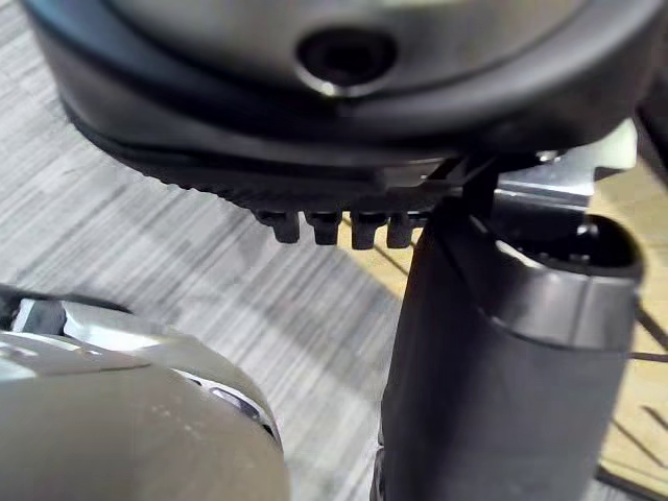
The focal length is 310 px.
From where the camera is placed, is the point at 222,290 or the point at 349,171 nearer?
the point at 349,171

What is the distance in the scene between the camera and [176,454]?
0.148 m

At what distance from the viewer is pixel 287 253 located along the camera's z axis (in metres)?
0.624

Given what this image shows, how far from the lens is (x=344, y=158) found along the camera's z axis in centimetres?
5.2

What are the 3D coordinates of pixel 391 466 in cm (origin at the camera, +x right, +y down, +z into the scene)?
(1.0, 4.5, 7.2)

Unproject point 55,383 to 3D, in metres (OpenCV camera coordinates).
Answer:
(-0.129, 0.050, 0.135)

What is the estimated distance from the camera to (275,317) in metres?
0.609

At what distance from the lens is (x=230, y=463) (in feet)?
0.565

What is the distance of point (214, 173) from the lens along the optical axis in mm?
61

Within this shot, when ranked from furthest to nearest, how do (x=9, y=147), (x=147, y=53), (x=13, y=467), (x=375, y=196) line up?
1. (x=9, y=147)
2. (x=13, y=467)
3. (x=375, y=196)
4. (x=147, y=53)

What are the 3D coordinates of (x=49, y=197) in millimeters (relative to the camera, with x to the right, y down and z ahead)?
(-497, -120, 512)

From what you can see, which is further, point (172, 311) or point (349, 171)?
point (172, 311)

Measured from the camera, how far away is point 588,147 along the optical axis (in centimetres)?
5.1

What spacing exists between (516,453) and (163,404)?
174 mm

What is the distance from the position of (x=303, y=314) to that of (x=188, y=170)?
58.2 cm

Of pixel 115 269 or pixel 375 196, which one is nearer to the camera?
pixel 375 196

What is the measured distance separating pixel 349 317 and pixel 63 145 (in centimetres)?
59.6

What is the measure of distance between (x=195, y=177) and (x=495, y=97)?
2.18 inches

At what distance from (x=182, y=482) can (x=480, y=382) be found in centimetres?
15.0

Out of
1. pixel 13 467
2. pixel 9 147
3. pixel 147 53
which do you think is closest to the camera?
pixel 147 53

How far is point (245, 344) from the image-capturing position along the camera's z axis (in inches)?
23.15

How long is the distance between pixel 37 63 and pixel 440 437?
823 millimetres

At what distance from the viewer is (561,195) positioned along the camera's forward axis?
51 mm
